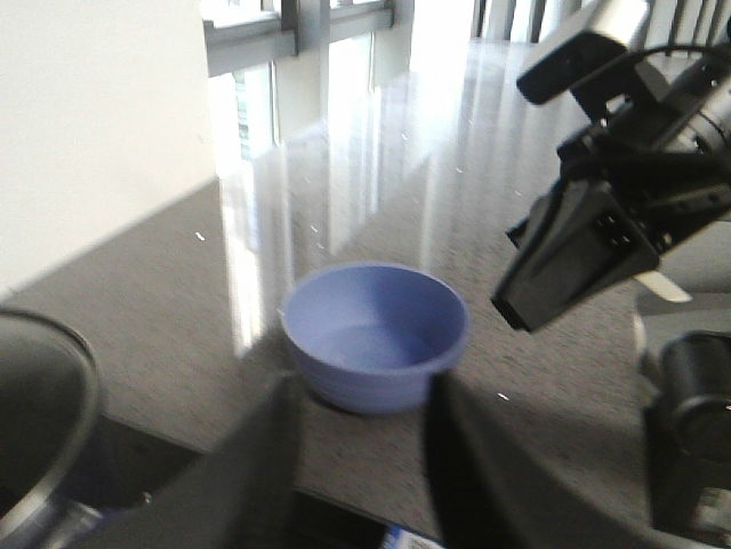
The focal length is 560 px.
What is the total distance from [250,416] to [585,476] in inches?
14.52

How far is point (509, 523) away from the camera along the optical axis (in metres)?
0.071

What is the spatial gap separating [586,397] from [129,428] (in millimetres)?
358

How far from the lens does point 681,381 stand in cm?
45.2

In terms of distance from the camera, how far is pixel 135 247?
65.1cm

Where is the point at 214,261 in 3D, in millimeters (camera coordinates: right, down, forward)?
(-171, 11, 636)

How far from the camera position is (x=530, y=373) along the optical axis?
49.0 centimetres

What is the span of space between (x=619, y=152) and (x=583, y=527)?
0.863ft

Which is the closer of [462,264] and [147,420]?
[147,420]

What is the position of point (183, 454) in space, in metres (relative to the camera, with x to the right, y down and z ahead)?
(-0.128, 0.142, 0.397)

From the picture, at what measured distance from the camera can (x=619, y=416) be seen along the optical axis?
0.449m

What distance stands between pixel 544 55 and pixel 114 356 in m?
0.412

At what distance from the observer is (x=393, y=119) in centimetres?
117.7

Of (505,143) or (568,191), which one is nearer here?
(568,191)

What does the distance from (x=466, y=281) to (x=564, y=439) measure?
0.739 ft

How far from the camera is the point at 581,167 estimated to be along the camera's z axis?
30.8 cm

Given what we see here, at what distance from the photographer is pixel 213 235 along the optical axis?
27.02 inches

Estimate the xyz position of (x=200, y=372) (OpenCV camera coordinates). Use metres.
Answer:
(-0.139, 0.101, 0.474)

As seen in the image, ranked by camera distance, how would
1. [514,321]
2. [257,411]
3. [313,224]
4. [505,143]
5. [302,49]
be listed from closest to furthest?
[257,411]
[514,321]
[313,224]
[505,143]
[302,49]

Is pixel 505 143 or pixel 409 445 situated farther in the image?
pixel 505 143

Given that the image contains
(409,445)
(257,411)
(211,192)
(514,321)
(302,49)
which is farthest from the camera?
(302,49)

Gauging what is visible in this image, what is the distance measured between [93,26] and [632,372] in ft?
2.061

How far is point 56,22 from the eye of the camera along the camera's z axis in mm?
556
